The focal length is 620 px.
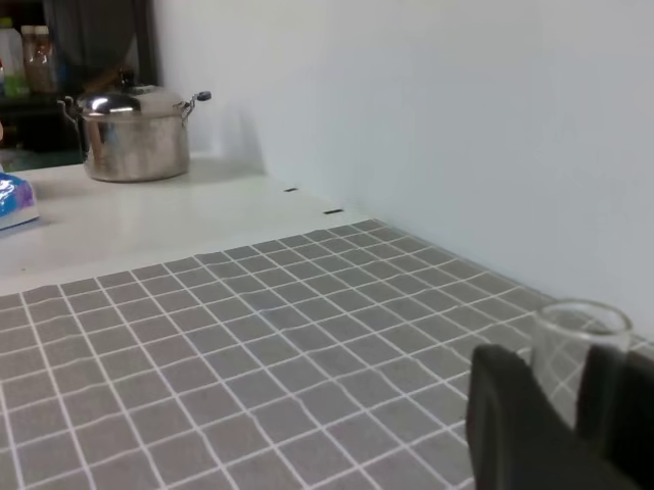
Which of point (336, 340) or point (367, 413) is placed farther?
point (336, 340)

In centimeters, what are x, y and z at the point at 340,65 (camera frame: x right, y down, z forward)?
(3.6, -28.7, 91.2)

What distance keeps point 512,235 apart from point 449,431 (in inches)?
12.32

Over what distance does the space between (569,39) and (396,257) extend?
1.009 ft

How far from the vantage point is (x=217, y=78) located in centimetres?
131.6

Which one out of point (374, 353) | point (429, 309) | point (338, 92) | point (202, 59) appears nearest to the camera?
point (374, 353)

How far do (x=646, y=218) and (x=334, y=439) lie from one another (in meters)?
0.342

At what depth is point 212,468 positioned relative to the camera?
41.6 cm

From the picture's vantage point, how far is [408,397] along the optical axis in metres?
0.490

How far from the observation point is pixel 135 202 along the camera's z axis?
1.018 metres

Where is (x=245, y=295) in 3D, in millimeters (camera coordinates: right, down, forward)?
(-76, 36, 667)

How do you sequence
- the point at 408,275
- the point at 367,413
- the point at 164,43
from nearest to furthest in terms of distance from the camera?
the point at 367,413 → the point at 408,275 → the point at 164,43

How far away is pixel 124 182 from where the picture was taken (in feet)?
3.791

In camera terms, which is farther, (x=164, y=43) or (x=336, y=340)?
(x=164, y=43)

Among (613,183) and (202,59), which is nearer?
(613,183)

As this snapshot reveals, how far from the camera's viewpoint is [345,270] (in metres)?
0.735

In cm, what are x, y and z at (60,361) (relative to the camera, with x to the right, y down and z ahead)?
(-22.1, 8.6, 54.2)

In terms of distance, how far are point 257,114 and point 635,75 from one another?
770mm

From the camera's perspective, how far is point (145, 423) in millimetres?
461

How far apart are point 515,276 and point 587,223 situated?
4.56 inches

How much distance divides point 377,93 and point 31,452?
0.619 m

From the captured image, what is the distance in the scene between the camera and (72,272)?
736 mm

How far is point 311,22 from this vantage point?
3.136 feet
